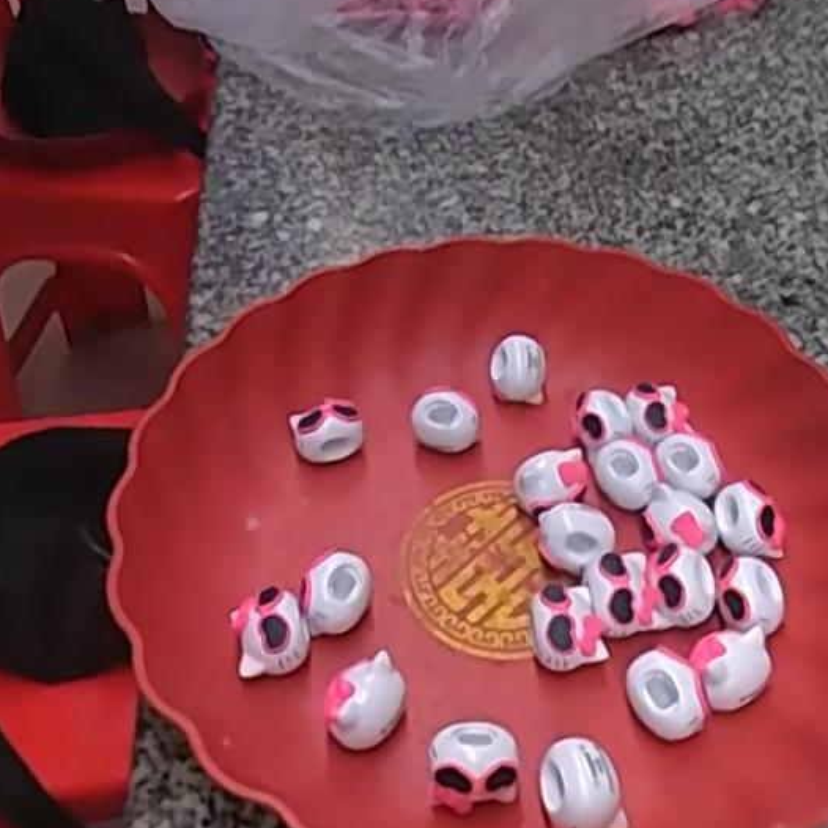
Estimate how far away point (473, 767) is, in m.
0.292
